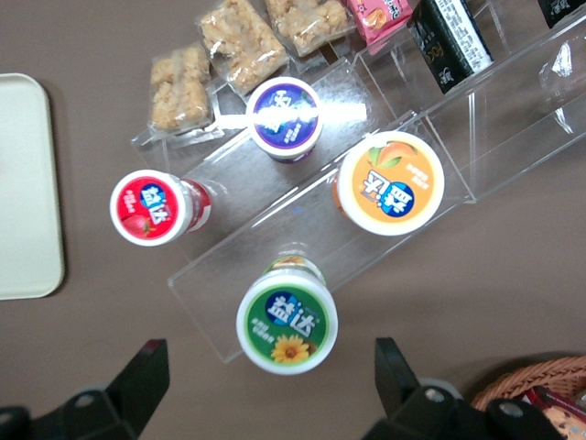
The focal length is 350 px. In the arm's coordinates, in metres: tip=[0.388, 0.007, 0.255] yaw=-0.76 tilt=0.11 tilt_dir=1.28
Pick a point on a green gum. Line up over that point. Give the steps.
Green gum: pixel (286, 321)
Spot straight below the gripper: (282, 319)
Error right in the image ≈ 0.002 m
Error up in the image ≈ -0.001 m
Image right, in the arm's axes = (cos(yaw), sin(yaw)) = (cos(-0.76), sin(-0.76)) = (0.725, -0.689)
Image up, in the arm's axes = (-sin(yaw), cos(yaw)) = (0.689, 0.725)
Move = error right · image right + error up · image up = 0.002 · (0.725, -0.689) + (-0.001) · (0.689, 0.725) = (0.001, -0.002) m
Goal = tip + move = (0.388, 0.007) + (0.001, -0.002) = (0.389, 0.005) m
Length of the move = √(0.001² + (-0.002)²) = 0.002 m
Already lined up (within 0.02 m)? 0.002 < 0.02, so yes
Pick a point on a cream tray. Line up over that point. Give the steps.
Cream tray: pixel (27, 188)
Spot straight below the gripper: (282, 319)
Error right in the image ≈ -0.332 m
Error up in the image ≈ 0.091 m
Image right, in the arm's axes = (cos(yaw), sin(yaw)) = (cos(-0.76), sin(-0.76)) = (0.725, -0.689)
Image up, in the arm's axes = (-sin(yaw), cos(yaw)) = (0.689, 0.725)
Move = error right · image right + error up · image up = -0.332 · (0.725, -0.689) + 0.091 · (0.689, 0.725) = (-0.178, 0.295) m
Goal = tip + move = (0.388, 0.007) + (-0.178, 0.295) = (0.210, 0.302) m
Length of the move = √((-0.178)² + 0.295²) = 0.345 m
Already lined up (within 0.02 m)? 0.345 ≥ 0.02, so no
